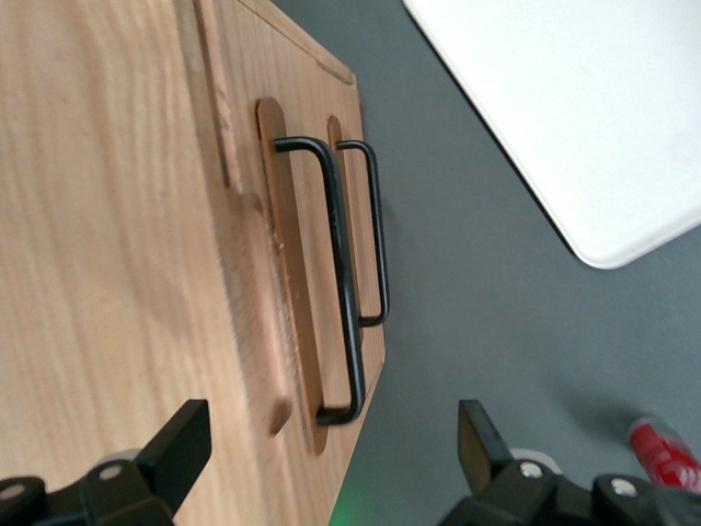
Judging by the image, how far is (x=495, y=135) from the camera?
0.457m

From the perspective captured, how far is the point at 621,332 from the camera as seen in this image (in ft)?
1.558

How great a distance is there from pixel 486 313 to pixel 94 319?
1.366ft

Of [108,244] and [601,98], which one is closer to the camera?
[108,244]

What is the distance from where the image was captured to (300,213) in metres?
0.248

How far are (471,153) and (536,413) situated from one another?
12.90 inches

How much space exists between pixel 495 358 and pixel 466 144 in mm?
260

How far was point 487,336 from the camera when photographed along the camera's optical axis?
1.688 ft

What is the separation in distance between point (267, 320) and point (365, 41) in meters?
0.377

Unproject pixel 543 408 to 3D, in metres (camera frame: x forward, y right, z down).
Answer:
(0.517, 0.232, 0.179)

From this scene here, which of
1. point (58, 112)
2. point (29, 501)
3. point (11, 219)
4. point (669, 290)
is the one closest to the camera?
point (29, 501)

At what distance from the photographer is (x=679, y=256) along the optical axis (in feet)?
1.453

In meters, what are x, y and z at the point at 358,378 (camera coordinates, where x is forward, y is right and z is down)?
(0.242, 0.002, 0.066)

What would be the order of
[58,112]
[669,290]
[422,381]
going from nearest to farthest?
1. [58,112]
2. [669,290]
3. [422,381]

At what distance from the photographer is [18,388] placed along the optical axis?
24.0cm

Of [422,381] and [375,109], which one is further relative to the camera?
[422,381]

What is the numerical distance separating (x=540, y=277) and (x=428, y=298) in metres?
0.131

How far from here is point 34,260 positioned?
0.706ft

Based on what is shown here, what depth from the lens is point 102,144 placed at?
18.6 centimetres

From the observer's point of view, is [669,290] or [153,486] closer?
[153,486]

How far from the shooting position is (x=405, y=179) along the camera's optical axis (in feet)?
1.619

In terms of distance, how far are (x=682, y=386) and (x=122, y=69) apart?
595 mm

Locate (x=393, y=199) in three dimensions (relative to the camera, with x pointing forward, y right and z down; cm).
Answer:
(50.4, 4.6, -7.6)
